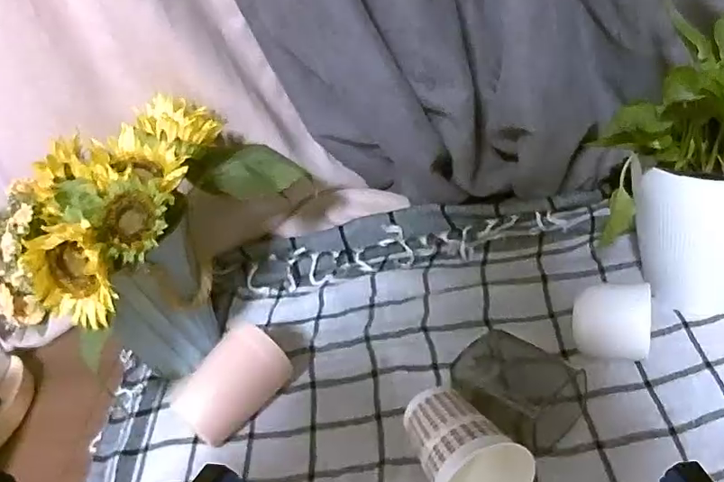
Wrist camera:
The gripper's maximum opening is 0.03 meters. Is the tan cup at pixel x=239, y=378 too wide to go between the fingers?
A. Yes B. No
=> A.
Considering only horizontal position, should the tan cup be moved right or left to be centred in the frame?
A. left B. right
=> B.
